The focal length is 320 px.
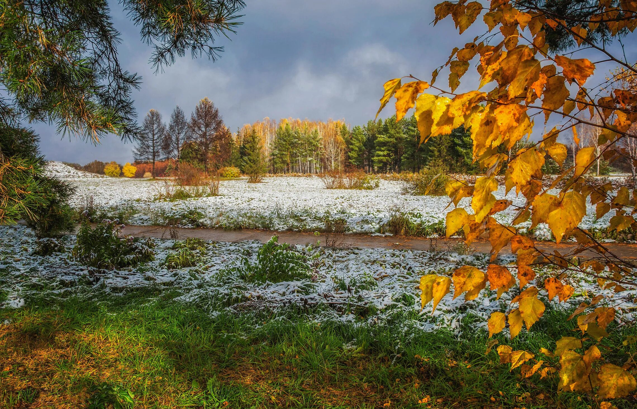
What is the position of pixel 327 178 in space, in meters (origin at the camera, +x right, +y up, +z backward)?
(0.62, 1.75, -21.12)

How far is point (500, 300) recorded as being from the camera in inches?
101

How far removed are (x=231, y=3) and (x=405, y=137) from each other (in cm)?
3095

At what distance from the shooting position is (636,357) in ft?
5.90

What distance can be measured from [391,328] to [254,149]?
3149 cm

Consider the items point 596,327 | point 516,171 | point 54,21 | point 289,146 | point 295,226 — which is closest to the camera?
point 516,171

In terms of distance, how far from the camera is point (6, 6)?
1.81m

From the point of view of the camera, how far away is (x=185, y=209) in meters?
8.60

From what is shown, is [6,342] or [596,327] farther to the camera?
[6,342]

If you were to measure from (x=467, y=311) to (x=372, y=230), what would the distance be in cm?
376

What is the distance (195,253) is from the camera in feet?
14.2

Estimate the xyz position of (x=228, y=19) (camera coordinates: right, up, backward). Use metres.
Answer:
(-0.72, 1.49, -2.54)

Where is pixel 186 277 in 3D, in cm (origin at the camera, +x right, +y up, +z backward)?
(-142, -79, -341)

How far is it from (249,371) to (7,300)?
229 centimetres

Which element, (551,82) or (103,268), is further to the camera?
(103,268)

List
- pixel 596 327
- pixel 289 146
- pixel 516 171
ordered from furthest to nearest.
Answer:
pixel 289 146, pixel 596 327, pixel 516 171

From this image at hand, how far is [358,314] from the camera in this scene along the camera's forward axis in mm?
2617

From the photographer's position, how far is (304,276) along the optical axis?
3.33 meters

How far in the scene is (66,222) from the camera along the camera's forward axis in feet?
13.1

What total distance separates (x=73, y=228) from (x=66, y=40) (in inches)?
122

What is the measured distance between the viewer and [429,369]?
1.94 metres

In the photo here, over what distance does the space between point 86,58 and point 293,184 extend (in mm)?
17258

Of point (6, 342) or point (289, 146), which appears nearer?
point (6, 342)
